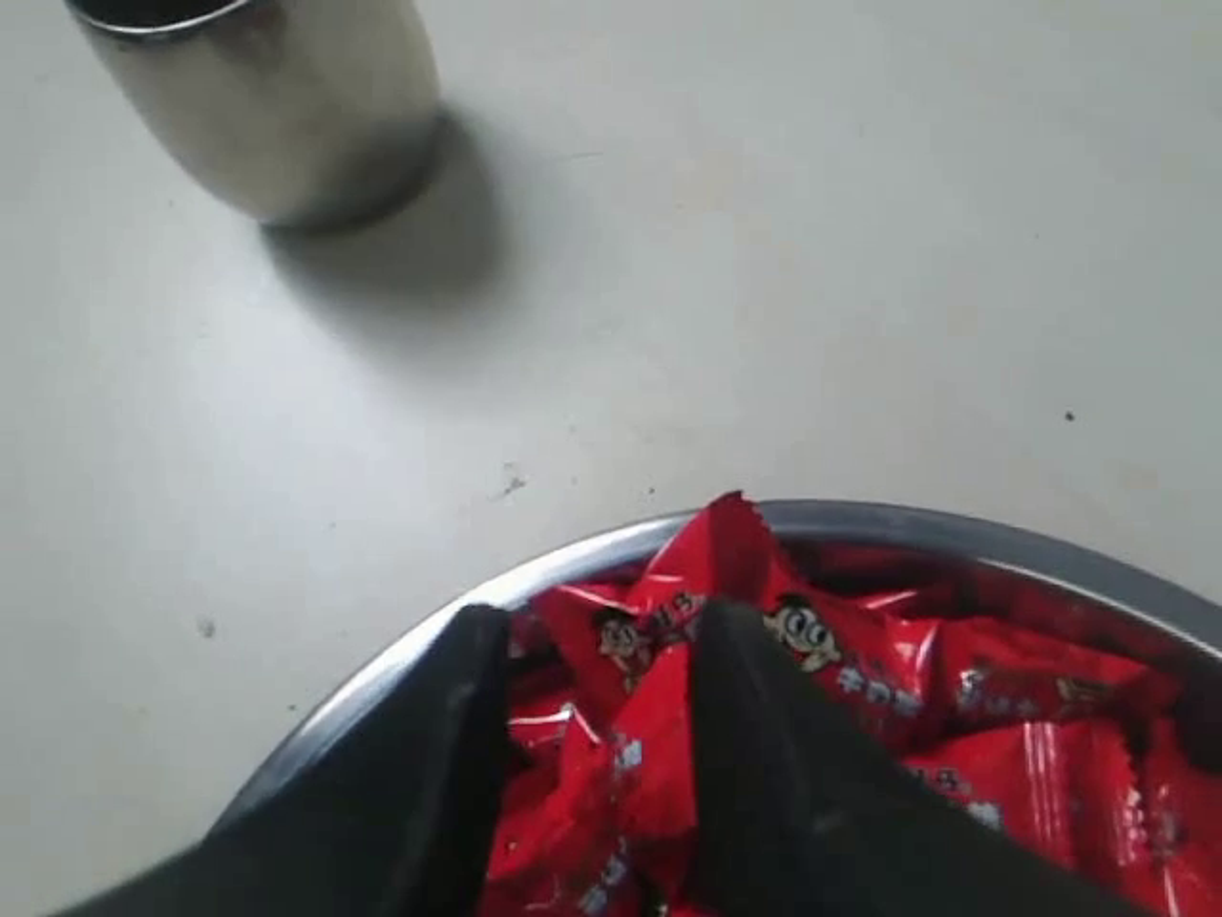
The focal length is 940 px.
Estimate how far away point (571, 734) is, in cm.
16.7
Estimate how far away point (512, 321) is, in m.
0.240
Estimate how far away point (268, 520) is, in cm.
22.7
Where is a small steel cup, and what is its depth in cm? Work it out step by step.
Position in the image: (294, 104)
Opposite edges: (142, 113), (436, 113)
Span in the image = 436 - 142 = 294 px
Actual span ≈ 7.2 cm
Depth = focal length × actual span / span in the image = 940 × 7.2 / 294 = 23.0 cm
